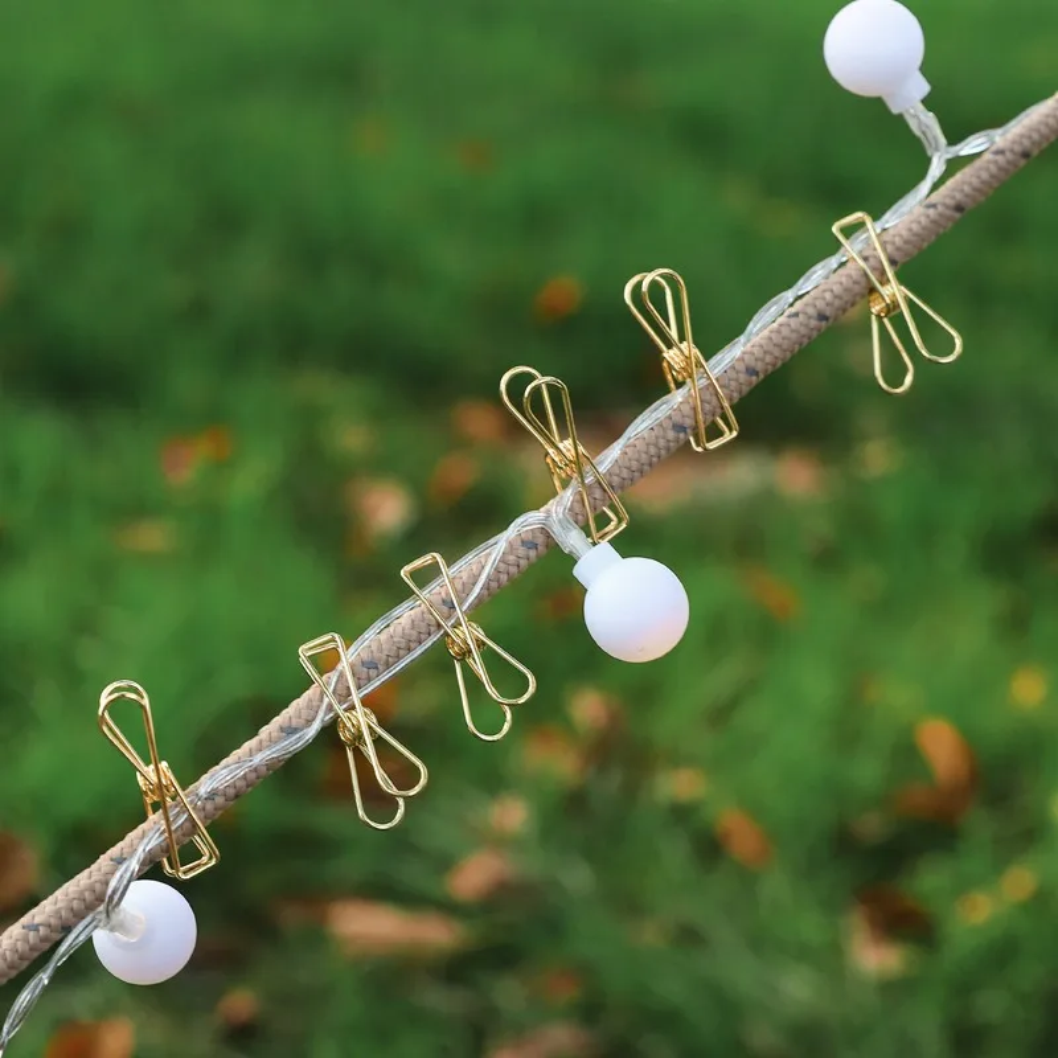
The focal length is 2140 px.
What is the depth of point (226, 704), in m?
1.004
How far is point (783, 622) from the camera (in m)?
1.133
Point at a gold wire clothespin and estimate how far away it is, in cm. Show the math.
Pixel: (361, 730)
Endpoints: (316, 640), (401, 817)
Size in the image = sqrt((401 - 316)^2 + (817 - 640)^2) = 196 px
Real size: about 3.8 cm
Depth = focal length * real size / size in the image = 2140 * 3.8 / 196 = 41.5 cm
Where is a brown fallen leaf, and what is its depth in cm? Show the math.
Pixel: (390, 930)
Endpoints: (323, 921), (466, 939)
Size in the image = sqrt((466 - 323)^2 + (939 - 921)^2) = 144 px
Real size: about 6.2 cm
Depth = focal length * real size / size in the image = 2140 * 6.2 / 144 = 92.1 cm
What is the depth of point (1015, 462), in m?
1.277
